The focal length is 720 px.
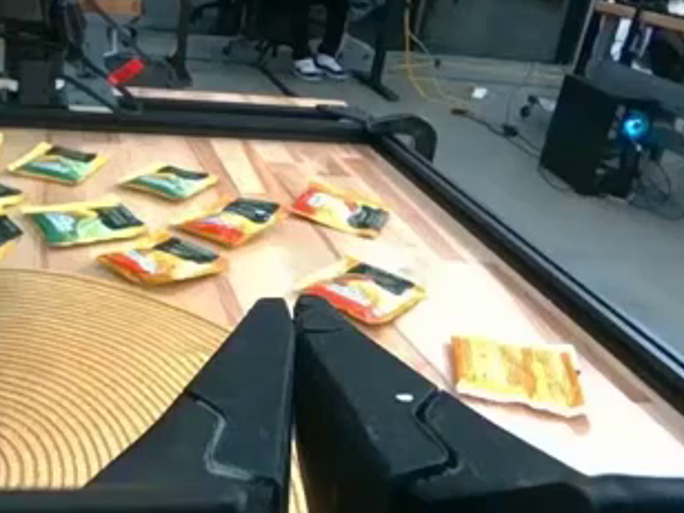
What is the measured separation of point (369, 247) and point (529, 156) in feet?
11.430

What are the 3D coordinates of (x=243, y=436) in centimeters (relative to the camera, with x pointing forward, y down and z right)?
(6.5, 1.6, -0.9)

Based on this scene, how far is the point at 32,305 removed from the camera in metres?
0.402

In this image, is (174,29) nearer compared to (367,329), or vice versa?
(367,329)

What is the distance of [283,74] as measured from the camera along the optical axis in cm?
415.3

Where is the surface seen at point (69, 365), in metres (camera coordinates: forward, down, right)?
(0.361, 0.057, -0.142)

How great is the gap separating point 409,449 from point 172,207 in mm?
524

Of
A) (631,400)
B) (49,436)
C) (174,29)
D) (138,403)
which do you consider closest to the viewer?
(49,436)

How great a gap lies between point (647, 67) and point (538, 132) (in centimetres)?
72.3

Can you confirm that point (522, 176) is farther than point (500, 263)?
Yes

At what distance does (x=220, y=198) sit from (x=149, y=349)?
23.6cm

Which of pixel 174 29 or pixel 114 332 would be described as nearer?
pixel 114 332

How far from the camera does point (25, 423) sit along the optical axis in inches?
12.45

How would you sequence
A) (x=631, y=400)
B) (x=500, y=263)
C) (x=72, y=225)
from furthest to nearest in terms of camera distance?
(x=500, y=263), (x=72, y=225), (x=631, y=400)

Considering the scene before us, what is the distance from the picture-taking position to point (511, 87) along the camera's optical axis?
4617 millimetres

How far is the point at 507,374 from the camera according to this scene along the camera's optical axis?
0.433 meters

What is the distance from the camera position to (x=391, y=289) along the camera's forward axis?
504mm

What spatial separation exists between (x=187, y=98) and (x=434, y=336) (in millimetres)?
465

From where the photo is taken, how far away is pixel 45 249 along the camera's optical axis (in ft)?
1.533

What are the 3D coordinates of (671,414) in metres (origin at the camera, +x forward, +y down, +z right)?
(0.440, 0.088, 0.183)

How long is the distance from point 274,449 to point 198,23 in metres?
4.425

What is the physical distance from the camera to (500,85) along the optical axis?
4639 millimetres

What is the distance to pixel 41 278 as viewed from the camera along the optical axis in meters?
0.432
